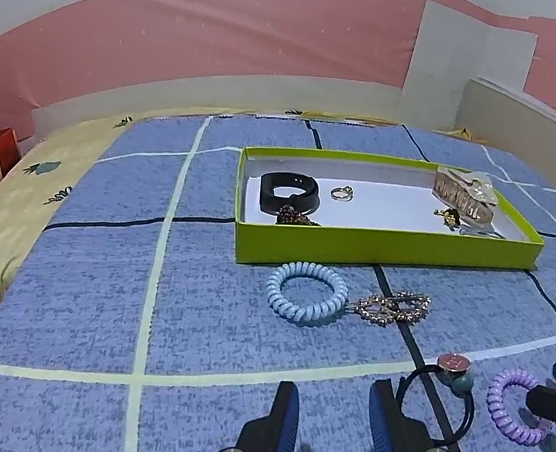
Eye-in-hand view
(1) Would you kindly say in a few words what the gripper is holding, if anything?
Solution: Nothing, it's empty
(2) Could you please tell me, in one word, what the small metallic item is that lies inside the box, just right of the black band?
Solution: Ring
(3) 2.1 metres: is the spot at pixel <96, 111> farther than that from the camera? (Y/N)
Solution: N.
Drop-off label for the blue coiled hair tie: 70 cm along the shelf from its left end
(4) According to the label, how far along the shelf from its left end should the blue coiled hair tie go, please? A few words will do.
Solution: 70 cm
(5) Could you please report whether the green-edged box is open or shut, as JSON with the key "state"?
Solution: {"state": "open"}
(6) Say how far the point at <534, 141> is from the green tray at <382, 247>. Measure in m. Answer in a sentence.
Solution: distance from the point at <534, 141> to the green tray at <382, 247> is roughly 1.139 metres
